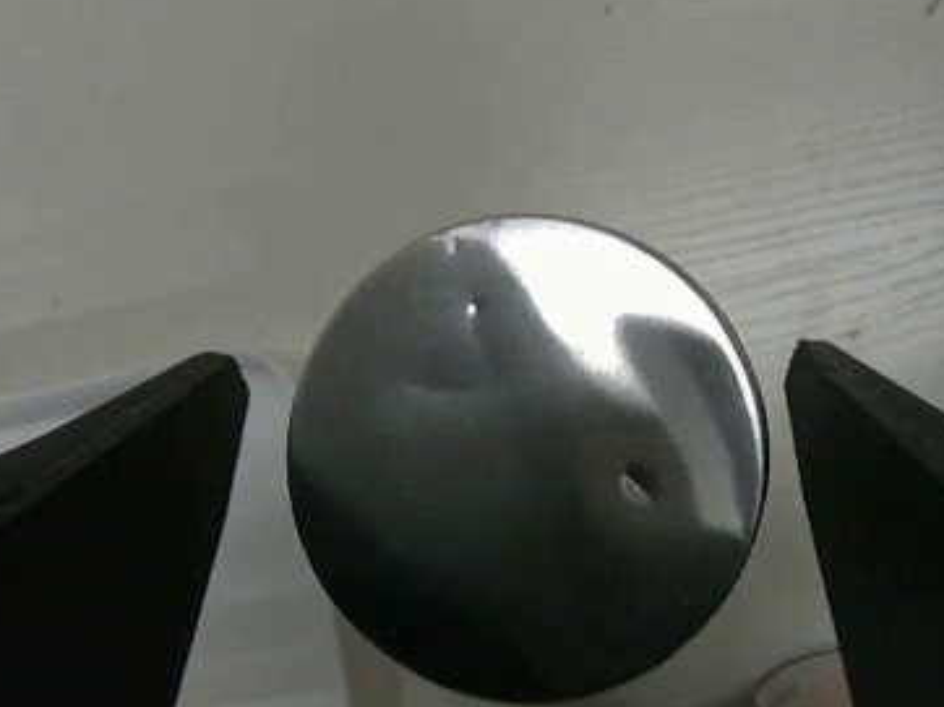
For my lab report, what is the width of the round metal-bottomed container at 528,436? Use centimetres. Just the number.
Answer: 5.5
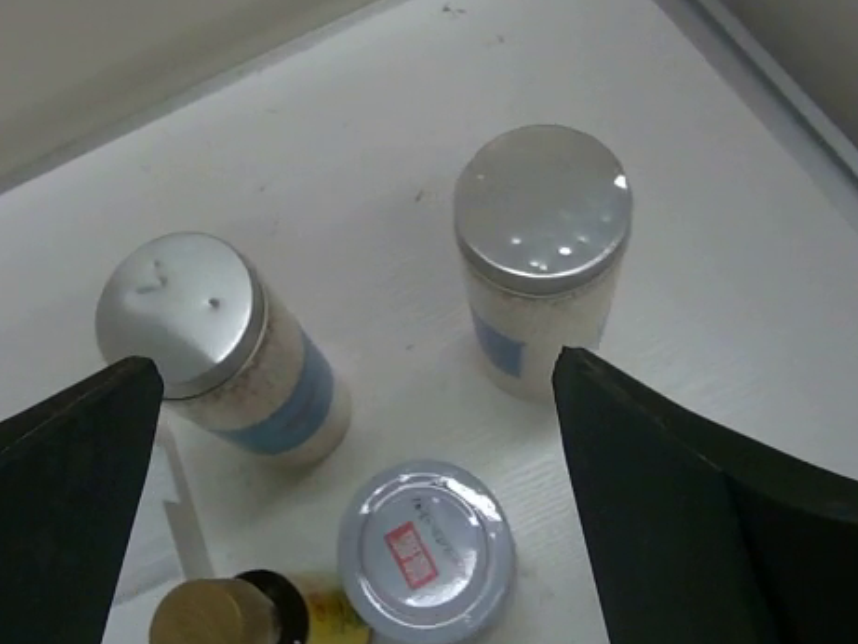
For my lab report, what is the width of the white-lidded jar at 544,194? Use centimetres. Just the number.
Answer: 5.0
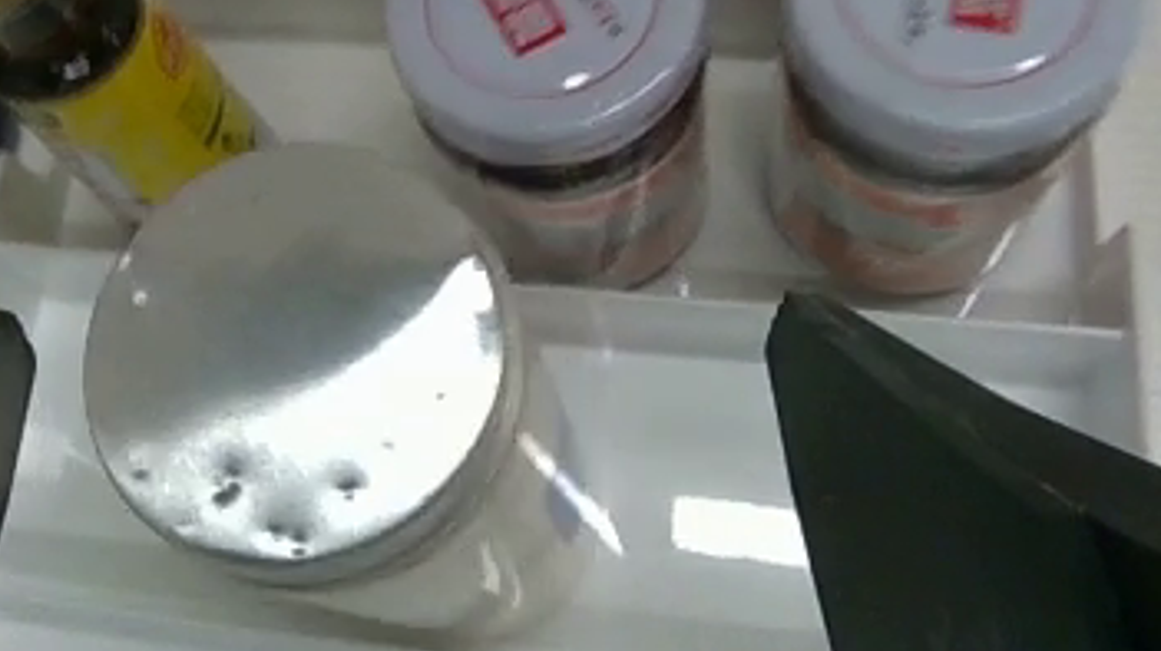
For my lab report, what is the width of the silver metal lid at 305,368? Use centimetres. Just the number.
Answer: 6.5
